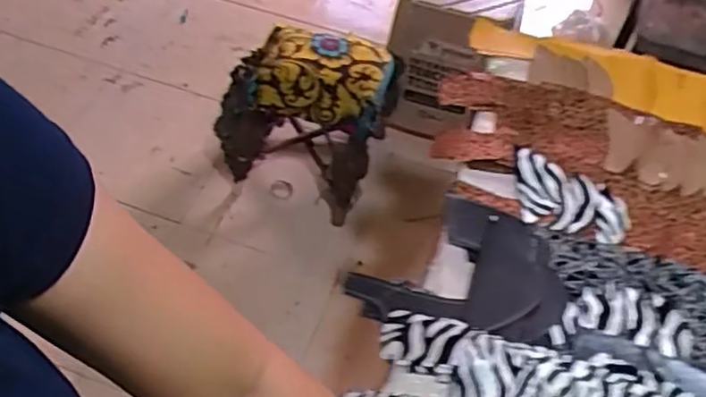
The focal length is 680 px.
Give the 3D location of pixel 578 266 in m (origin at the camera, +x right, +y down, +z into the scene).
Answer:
(0.235, 0.070, 0.711)

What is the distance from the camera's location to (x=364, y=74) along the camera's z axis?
4.856ft

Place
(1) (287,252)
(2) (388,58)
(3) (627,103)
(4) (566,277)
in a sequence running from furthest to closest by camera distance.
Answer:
(1) (287,252)
(2) (388,58)
(3) (627,103)
(4) (566,277)

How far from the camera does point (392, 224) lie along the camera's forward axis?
5.591ft

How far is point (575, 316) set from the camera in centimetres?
67.6

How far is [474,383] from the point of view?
0.617m

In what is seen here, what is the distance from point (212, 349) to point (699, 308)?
538 millimetres

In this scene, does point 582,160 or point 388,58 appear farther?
point 388,58

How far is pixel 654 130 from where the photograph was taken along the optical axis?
847 mm

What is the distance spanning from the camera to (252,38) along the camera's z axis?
212.7cm

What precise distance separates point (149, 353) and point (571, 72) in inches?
29.37

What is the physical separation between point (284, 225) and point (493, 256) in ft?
3.426

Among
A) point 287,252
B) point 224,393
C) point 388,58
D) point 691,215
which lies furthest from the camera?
point 287,252

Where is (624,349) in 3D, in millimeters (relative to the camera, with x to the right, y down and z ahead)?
(253, 141, 638)

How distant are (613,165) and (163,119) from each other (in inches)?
56.28

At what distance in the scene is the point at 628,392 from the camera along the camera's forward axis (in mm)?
615

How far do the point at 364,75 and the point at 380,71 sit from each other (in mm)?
36

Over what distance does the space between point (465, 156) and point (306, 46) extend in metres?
0.783

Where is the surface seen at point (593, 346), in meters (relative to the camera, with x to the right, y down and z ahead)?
(0.227, 0.140, 0.645)

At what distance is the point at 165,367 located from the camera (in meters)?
0.337

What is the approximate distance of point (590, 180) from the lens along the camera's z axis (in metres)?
0.799

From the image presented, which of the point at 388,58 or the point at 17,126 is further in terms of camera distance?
the point at 388,58

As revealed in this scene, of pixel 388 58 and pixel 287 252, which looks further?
pixel 287 252
